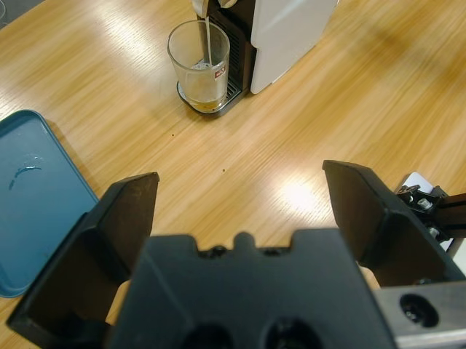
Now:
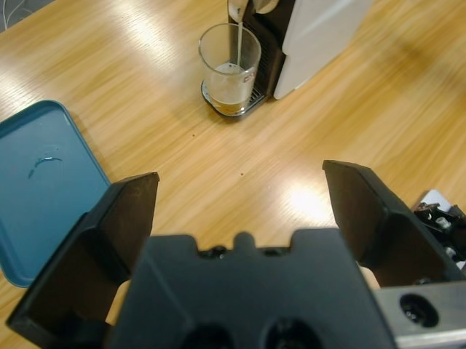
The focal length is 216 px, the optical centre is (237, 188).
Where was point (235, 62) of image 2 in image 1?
[208, 59]
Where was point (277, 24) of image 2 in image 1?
[245, 18]
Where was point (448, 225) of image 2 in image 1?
[430, 205]
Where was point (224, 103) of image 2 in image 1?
[201, 101]
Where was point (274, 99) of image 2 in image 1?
[252, 94]
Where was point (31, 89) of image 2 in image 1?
[8, 101]
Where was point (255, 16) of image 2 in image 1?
[222, 11]
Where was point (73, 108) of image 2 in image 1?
[50, 116]
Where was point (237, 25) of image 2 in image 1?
[204, 21]
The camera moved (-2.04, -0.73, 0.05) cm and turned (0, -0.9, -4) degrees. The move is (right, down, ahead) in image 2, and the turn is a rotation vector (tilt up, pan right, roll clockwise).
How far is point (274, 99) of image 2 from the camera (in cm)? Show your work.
Match in image 1: (252, 94)
Lens distortion: small
Corrected for the turn = (252, 94) rotated by (0, 0.9, 4) degrees = (262, 95)
Parallax in x = 262 - 274 = -12 px
Pixels from centre = 262 - 237 = 25 px
Depth = (focal length * move right - pixels from centre * move ahead) / parallax = (216 * (-2.04) - 25 * 0.05) / (-12) = (-440.64 - 1.25) / (-12) = -441.89 / (-12) = 36.8 cm
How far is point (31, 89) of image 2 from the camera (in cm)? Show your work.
Match in image 1: (8, 101)
Lens distortion: too large to triangulate
Depth by eye ≈ 33.5 cm
